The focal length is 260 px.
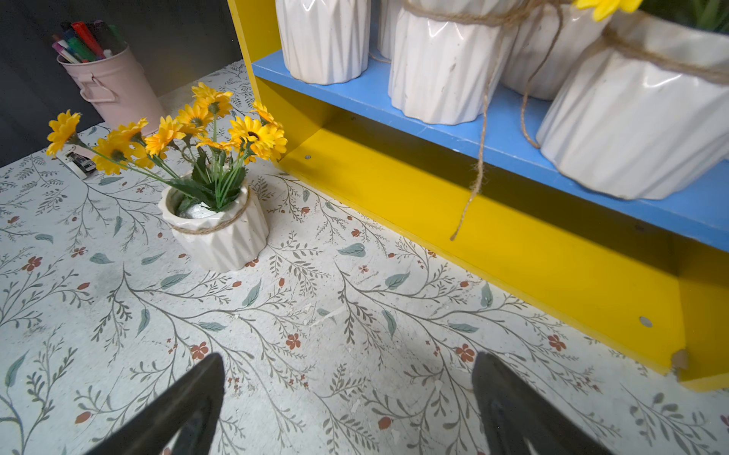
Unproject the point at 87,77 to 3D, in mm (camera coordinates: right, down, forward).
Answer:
(-395, -201, 379)

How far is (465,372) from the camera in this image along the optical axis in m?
0.232

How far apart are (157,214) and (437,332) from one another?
1.245ft

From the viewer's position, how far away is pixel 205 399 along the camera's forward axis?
0.080 metres

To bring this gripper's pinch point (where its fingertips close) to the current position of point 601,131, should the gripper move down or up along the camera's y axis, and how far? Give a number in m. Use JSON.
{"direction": "up", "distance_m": 0.101}

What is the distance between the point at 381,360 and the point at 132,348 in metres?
0.238

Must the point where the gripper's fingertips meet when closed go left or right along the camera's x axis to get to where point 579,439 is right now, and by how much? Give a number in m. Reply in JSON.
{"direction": "right", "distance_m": 0.053}

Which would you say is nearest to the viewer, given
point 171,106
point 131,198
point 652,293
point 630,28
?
point 630,28

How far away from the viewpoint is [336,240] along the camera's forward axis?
323 millimetres

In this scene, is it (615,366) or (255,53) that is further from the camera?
(255,53)

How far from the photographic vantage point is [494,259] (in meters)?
0.294

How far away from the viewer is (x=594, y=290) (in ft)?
0.888

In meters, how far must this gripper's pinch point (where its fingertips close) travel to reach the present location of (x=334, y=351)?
0.162

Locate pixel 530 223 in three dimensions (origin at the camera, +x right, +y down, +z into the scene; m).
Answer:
(0.226, 0.001, 0.325)

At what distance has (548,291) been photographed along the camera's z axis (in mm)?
270

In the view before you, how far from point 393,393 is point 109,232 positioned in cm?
38.5

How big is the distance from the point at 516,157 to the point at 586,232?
21.8 centimetres

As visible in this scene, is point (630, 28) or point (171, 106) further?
point (171, 106)

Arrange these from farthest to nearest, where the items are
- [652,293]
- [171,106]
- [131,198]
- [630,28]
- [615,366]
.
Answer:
[171,106], [131,198], [652,293], [615,366], [630,28]

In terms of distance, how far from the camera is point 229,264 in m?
0.281

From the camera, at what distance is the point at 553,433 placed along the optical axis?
6.4 cm

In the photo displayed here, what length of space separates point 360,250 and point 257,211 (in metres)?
0.127

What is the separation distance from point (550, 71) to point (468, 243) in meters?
0.173

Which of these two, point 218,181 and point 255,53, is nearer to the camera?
point 218,181

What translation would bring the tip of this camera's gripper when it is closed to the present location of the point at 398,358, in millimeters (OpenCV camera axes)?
(42, 68, 145)

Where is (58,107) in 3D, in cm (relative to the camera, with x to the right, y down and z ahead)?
(-53.3, -19.4, 46.1)

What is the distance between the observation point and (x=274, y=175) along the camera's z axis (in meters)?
0.397
